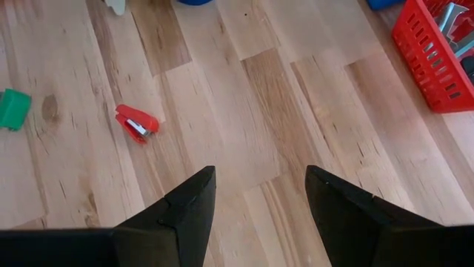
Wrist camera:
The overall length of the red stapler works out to 3.8 cm.
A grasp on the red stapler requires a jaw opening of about 2.4 cm.
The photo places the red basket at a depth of 18.7 cm.
